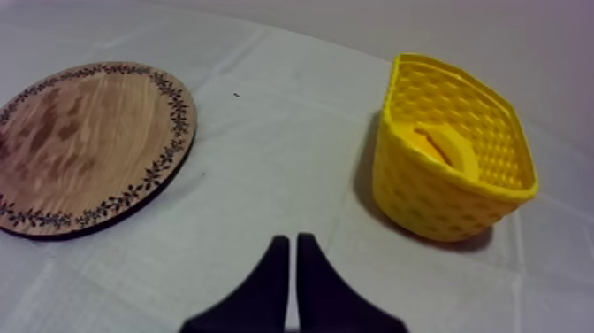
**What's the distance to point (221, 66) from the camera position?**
0.489 metres

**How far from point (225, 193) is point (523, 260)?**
0.351 metres

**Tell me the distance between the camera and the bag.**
This photo doesn't show any bag.

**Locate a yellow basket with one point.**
(433, 195)

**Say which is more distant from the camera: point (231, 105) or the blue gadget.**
The camera can't see the blue gadget from here.

